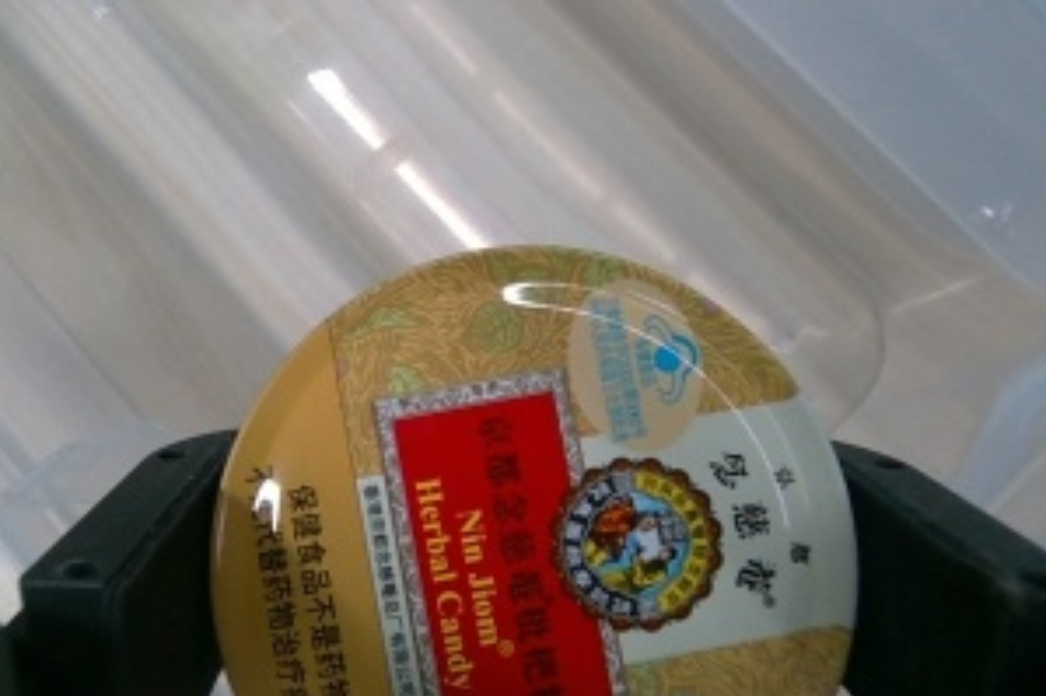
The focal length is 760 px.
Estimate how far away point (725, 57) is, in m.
0.226
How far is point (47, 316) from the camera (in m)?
0.210
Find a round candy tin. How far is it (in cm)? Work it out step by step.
Position in the image: (536, 568)
Opposite edges: (218, 542), (851, 542)
Span in pixels = 851 - 218 = 633 px
Physical span ≈ 5.8 cm
Distance from the camera = focal length × physical span / span in pixels = 760 × 5.8 / 633 = 7.0 cm
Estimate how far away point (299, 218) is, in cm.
21.6
